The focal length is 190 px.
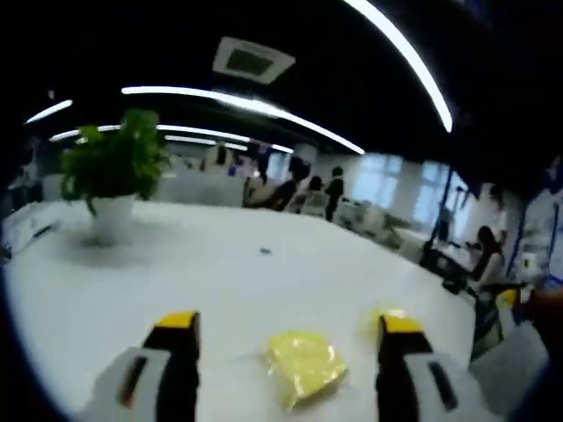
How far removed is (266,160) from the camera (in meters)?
3.174

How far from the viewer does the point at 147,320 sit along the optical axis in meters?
0.182

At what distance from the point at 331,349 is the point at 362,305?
207mm

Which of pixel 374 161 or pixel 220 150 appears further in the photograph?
pixel 374 161

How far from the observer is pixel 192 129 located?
165.10 inches

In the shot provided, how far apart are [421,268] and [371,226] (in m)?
4.154

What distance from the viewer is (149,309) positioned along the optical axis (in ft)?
0.666

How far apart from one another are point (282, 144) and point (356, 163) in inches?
95.93

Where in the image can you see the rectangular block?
[303, 365]

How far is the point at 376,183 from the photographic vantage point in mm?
4576

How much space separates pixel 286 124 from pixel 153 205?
4912 mm

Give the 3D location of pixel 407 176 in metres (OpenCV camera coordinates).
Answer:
(3.014, -1.353, 3.846)

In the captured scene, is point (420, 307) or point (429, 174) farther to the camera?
point (429, 174)

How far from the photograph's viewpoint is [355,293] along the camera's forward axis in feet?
1.335

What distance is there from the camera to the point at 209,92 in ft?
8.452

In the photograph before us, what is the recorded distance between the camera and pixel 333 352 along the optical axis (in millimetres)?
180

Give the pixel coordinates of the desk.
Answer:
(132, 272)

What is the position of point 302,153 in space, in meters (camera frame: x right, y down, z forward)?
(0.447, -2.590, 5.904)

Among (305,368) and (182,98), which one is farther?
(182,98)
